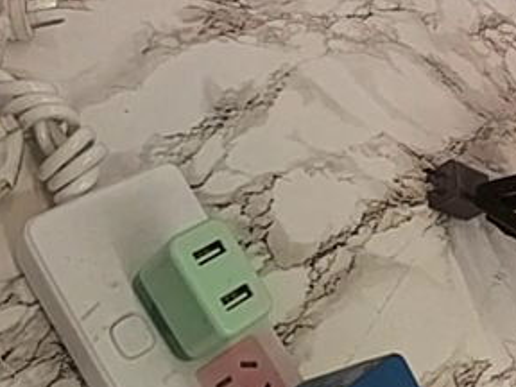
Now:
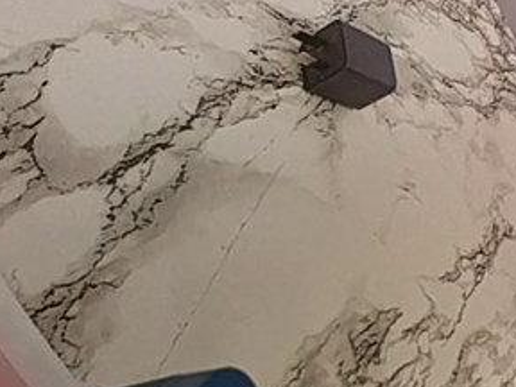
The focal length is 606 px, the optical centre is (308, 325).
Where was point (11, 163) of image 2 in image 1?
[254, 249]
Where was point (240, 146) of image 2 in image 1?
[388, 245]
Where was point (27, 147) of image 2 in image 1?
[263, 240]
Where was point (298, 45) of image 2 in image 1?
[425, 176]
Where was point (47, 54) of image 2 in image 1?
[271, 182]
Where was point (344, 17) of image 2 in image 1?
[457, 151]
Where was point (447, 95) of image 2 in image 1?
out of view
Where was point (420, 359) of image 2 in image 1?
out of view
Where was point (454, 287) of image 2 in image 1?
out of view
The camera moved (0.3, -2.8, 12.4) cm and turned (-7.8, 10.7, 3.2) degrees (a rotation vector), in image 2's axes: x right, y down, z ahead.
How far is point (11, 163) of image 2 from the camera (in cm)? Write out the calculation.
In image 1: (254, 249)
Lens distortion: too large to triangulate
Estimated depth ≈ 16.4 cm
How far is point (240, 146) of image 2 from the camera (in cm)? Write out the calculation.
In image 1: (388, 245)
Lens distortion: too large to triangulate
Estimated depth ≈ 22.7 cm
